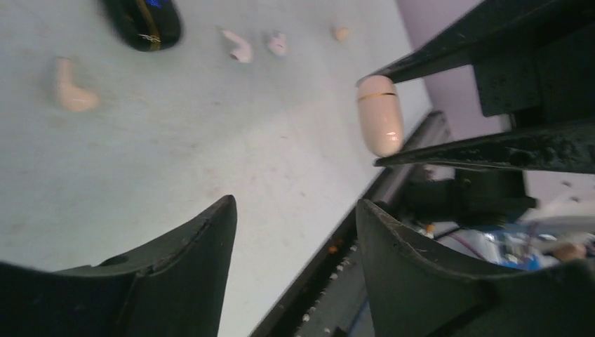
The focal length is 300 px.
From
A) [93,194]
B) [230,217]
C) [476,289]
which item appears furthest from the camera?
[93,194]

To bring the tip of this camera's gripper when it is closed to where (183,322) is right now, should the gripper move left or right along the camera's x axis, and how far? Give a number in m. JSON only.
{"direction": "left", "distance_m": 0.030}

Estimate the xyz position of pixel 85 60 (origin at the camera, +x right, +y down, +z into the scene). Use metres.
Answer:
(-0.128, -0.065, 0.179)

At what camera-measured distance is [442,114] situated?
677 millimetres

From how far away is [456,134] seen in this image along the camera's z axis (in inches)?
26.99

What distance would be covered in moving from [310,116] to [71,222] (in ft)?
0.764

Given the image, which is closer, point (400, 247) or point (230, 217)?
point (400, 247)

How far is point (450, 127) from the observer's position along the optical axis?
2.252 feet

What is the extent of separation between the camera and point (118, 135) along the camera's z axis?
0.185 meters

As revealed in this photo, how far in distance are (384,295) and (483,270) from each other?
0.043m

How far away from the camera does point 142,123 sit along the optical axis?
0.197 metres

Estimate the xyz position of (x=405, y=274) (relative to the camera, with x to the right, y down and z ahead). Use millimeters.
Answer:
(28, 28, 80)

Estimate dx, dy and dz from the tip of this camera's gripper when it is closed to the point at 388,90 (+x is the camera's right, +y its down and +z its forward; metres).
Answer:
(0.050, -0.060, 0.011)

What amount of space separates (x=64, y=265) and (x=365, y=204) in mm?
157

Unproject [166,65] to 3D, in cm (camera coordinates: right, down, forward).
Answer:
(-9.6, -7.4, 21.6)

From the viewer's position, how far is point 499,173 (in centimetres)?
35.8

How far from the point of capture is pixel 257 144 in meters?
0.267

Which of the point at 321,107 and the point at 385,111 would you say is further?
the point at 321,107

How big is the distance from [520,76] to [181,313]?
0.636ft

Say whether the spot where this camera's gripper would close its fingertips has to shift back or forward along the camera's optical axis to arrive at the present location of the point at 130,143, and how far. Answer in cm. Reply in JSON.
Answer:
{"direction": "forward", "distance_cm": 4.0}

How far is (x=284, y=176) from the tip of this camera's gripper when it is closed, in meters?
0.136

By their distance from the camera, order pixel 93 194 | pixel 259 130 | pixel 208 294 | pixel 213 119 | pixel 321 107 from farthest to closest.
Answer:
pixel 321 107
pixel 259 130
pixel 213 119
pixel 93 194
pixel 208 294

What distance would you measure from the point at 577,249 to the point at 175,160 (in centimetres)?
90.4

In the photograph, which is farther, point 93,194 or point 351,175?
point 351,175

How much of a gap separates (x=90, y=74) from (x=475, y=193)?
0.397 meters

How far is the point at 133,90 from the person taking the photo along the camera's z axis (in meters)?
0.196

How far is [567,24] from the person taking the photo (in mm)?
142
